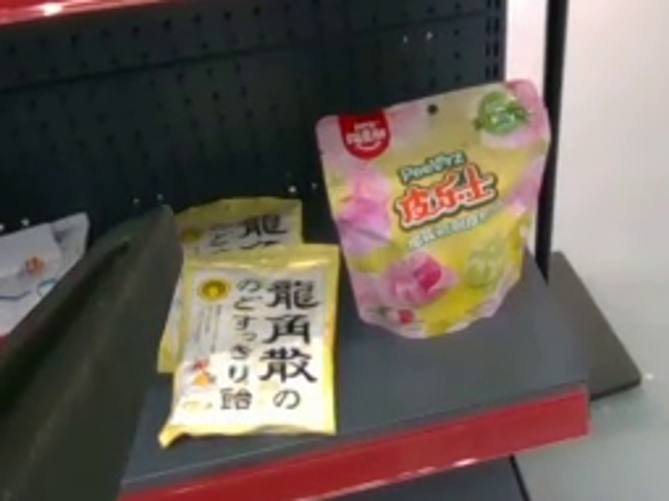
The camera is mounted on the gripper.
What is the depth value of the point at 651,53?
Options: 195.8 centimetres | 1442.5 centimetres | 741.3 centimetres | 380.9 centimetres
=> 195.8 centimetres
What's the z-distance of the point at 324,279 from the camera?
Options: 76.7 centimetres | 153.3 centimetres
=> 76.7 centimetres
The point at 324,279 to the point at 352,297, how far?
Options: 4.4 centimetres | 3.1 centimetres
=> 3.1 centimetres
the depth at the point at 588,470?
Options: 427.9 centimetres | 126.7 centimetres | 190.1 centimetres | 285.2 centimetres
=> 126.7 centimetres
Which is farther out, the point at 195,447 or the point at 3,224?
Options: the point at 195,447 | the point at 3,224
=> the point at 3,224
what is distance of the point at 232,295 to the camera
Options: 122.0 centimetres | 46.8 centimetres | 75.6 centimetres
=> 75.6 centimetres
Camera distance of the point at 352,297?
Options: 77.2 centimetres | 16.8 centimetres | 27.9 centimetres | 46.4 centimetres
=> 77.2 centimetres
